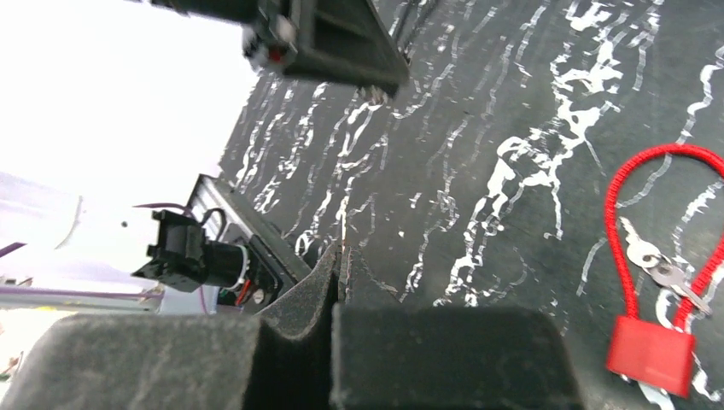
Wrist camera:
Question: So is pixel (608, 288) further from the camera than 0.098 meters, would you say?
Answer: Yes

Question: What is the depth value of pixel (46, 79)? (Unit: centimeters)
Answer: Close to 57.9 centimeters.

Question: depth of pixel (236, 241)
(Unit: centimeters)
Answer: The camera is 58.7 centimeters from pixel (236, 241).

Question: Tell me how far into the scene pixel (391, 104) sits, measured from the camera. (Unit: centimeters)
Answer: Estimated at 41.4 centimeters.

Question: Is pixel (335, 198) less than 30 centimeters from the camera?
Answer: No

